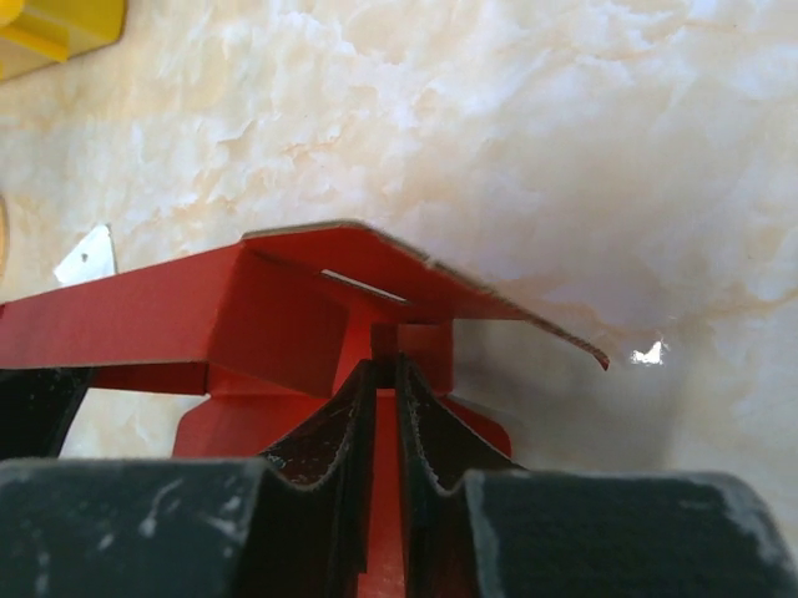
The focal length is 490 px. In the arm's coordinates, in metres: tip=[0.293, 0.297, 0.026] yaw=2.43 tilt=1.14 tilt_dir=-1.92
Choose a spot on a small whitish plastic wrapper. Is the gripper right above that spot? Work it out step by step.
Small whitish plastic wrapper: pixel (90, 262)
Spot straight below the gripper: (386, 369)
Error right in the picture ≈ -0.227 m
Error up in the picture ≈ 0.063 m
Picture right, in the arm's axes = (cos(yaw), sin(yaw)) = (cos(2.43), sin(2.43)) = (-0.757, 0.653)
Picture up, in the arm's axes = (-sin(yaw), cos(yaw)) = (-0.653, -0.757)
Move = error right × picture right + error up × picture up = -0.227 × (-0.757, 0.653) + 0.063 × (-0.653, -0.757) = (0.131, -0.196) m
New position = tip + move = (0.293, 0.297) + (0.131, -0.196) = (0.424, 0.101) m
Length of the move = √(0.131² + (-0.196)²) = 0.236 m
Lined up (within 0.02 m)? 0.236 ≥ 0.02, so no
